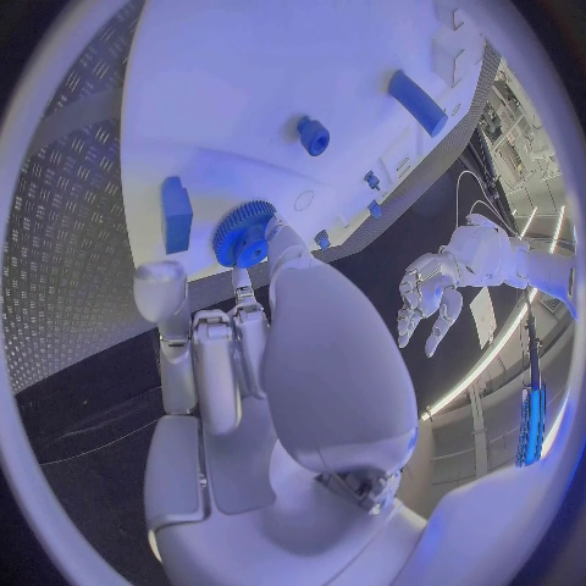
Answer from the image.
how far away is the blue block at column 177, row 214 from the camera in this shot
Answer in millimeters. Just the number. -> 59
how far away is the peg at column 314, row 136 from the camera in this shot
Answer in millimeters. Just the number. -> 63
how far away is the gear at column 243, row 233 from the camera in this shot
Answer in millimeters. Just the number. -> 119
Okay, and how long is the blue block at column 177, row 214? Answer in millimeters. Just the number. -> 32
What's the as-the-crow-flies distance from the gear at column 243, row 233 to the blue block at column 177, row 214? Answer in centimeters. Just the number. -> 6
